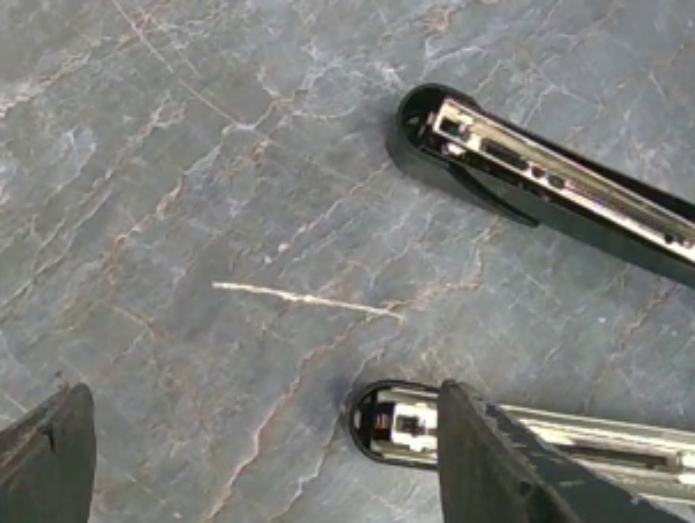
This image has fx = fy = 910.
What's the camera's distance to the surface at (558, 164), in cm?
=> 32.1 cm.
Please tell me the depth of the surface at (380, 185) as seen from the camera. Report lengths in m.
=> 0.332 m.
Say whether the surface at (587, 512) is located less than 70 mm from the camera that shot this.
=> No.
